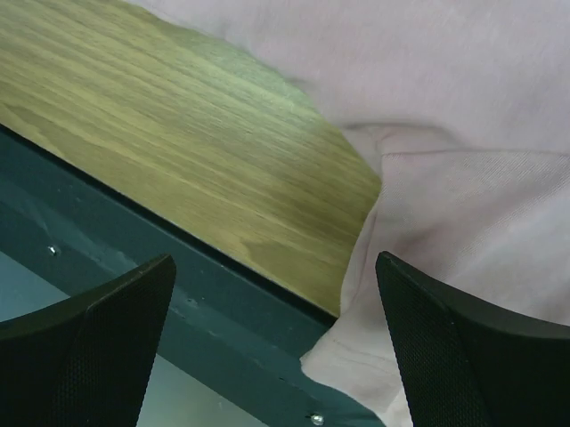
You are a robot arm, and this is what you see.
In the comparison between point (426, 387) and point (296, 74), the closer to the camera is point (426, 387).
Point (422, 202) sits 14.5 cm from the camera.
Point (170, 32) is more remote from the camera than point (501, 117) by 3.6 cm.
The Euclidean distance from point (426, 387) to point (296, 74) measures 12.7 cm.
Measured from the camera, point (297, 144) is 16.7 cm away.
The range from the camera to point (541, 44) is 11.8 cm.
